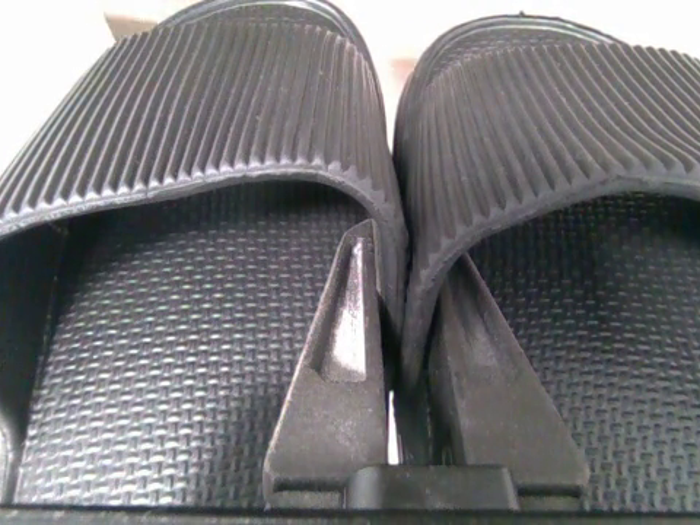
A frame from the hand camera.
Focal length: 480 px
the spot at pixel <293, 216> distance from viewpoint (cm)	14
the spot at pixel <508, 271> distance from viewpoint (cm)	13
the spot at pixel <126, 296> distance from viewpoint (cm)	13
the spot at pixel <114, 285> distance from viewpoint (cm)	13
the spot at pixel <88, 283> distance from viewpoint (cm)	13
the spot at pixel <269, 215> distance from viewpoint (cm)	14
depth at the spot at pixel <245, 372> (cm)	12
